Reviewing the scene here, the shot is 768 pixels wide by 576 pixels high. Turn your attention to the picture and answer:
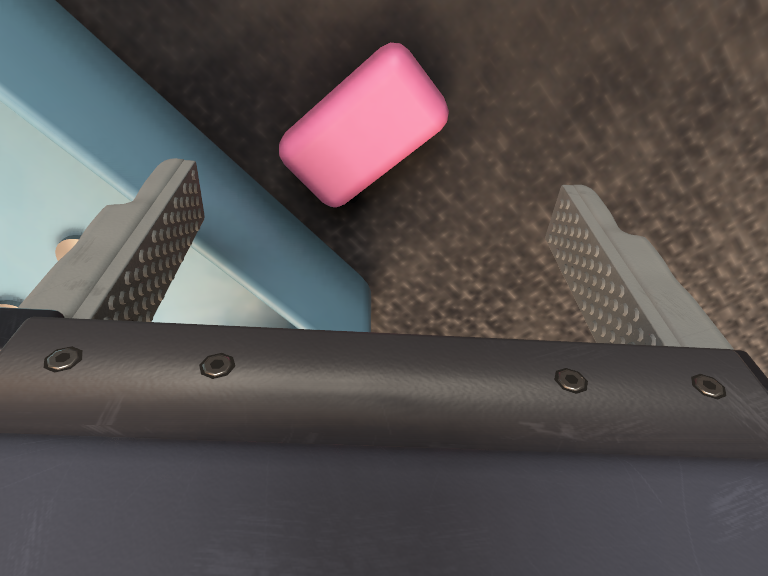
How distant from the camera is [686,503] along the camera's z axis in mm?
59

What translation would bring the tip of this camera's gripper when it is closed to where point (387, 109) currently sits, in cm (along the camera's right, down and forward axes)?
(0.3, -4.4, 4.3)

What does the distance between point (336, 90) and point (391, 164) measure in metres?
0.037

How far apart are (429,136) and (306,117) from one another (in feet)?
0.170

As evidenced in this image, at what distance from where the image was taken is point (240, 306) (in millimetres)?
284

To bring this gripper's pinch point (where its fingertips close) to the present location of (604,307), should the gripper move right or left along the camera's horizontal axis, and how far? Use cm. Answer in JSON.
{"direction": "right", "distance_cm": 5.6}

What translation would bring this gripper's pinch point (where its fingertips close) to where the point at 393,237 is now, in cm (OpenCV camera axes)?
(0.6, 0.1, 10.6)

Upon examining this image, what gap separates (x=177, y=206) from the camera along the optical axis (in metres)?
0.136

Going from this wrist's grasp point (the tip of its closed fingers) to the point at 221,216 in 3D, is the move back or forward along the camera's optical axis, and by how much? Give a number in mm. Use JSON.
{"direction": "forward", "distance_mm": 41}

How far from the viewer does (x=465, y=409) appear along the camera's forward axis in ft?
0.225

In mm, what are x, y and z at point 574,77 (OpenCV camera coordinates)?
(81, -90, 219)

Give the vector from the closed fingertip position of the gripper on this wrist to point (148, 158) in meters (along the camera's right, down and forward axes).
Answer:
(-0.085, -0.020, 0.025)

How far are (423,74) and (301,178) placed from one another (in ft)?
0.220

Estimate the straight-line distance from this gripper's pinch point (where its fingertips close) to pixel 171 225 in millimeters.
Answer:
62

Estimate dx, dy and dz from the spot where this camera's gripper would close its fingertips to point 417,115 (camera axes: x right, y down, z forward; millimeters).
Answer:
(15, -42, 44)

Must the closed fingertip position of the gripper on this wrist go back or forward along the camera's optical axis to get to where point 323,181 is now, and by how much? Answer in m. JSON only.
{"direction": "forward", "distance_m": 0.061}

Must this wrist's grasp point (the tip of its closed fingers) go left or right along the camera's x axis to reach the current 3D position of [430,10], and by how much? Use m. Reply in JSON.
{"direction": "right", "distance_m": 0.020}

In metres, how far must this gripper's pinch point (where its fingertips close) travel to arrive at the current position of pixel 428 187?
0.094

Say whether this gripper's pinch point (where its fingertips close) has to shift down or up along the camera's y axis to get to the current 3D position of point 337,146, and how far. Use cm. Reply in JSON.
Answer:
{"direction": "up", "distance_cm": 3.1}

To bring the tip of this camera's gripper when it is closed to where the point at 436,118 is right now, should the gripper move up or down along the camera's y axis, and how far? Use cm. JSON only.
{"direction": "up", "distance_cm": 4.1}
